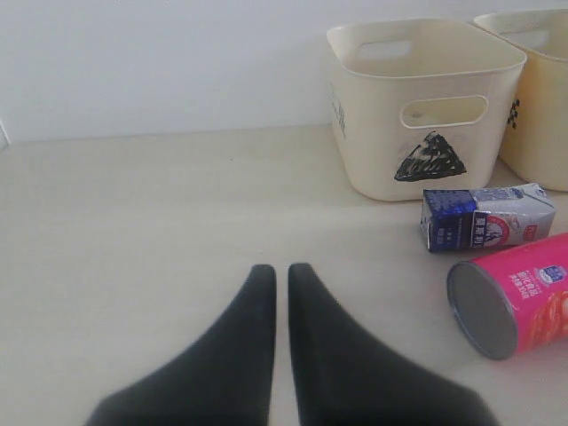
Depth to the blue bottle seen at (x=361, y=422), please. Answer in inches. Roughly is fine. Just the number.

no blue bottle in this image

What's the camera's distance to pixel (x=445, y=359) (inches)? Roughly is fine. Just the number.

12

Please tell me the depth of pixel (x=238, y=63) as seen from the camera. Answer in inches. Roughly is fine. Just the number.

25

